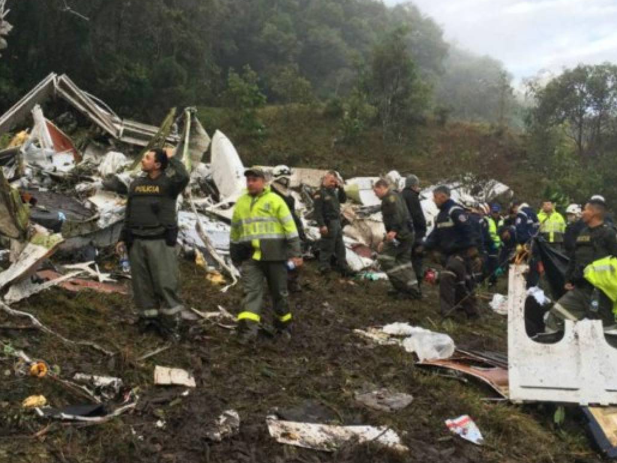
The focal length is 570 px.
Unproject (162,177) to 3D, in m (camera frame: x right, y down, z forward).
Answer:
(-1.13, -0.42, 4.38)

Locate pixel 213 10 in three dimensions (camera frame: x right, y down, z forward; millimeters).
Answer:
(-3866, -9014, 23032)

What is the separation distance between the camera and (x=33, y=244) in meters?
4.82

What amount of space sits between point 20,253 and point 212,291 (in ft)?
6.97

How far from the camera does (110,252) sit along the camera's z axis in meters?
6.96

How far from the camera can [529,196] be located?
18.2 meters

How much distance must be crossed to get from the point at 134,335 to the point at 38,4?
51.4 ft

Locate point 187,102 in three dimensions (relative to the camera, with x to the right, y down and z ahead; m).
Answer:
(-4.17, -4.45, 19.53)

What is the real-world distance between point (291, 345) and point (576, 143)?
19529 millimetres

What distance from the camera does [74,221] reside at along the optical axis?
6646 millimetres

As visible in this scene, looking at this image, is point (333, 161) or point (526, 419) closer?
point (526, 419)

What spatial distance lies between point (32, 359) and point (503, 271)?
8.36m

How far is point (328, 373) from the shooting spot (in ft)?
13.9

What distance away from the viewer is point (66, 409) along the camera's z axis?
303 cm

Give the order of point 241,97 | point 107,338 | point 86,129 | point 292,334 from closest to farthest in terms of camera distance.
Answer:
point 107,338 → point 292,334 → point 86,129 → point 241,97

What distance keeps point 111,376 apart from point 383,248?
4.09 m

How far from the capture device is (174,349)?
422 cm

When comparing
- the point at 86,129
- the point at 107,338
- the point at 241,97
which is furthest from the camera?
the point at 241,97

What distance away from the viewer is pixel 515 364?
12.9 feet

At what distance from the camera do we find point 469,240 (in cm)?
610

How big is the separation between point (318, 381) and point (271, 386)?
366 millimetres

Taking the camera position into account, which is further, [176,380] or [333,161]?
[333,161]

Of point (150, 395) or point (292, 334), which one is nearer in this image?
point (150, 395)
